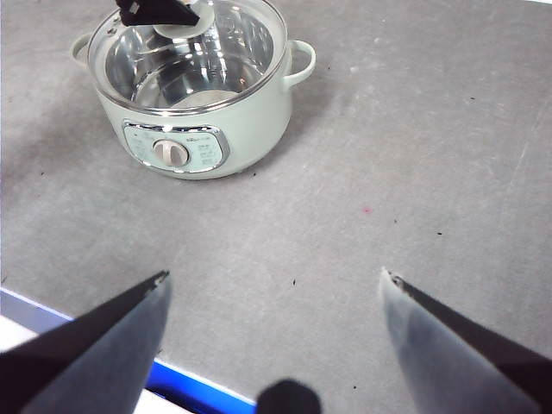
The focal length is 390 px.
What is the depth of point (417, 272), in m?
0.445
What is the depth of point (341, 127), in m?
0.566
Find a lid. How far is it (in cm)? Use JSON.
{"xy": [166, 69], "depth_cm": 55.1}
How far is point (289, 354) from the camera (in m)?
0.406
